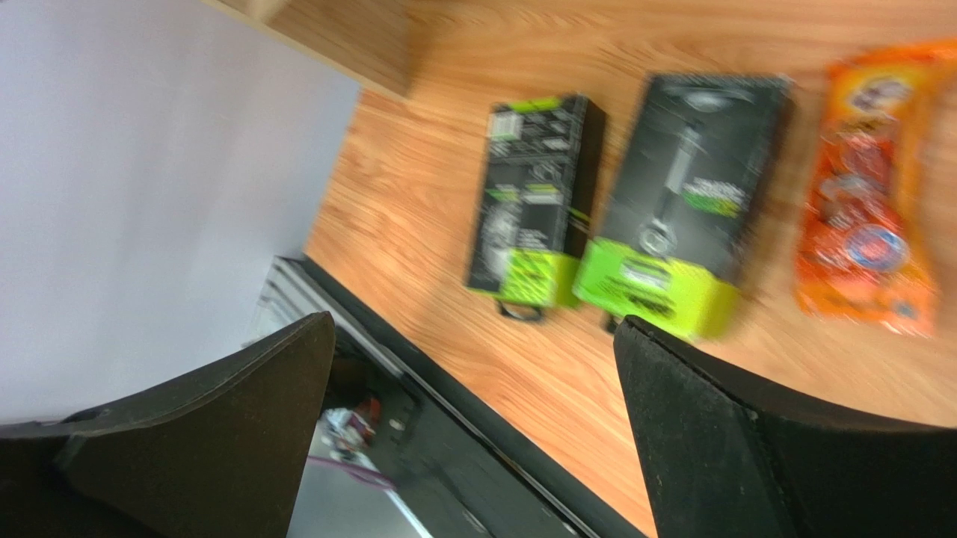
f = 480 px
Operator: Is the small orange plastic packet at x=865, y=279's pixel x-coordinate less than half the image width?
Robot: no
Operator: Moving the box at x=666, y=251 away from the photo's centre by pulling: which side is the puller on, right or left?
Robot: right
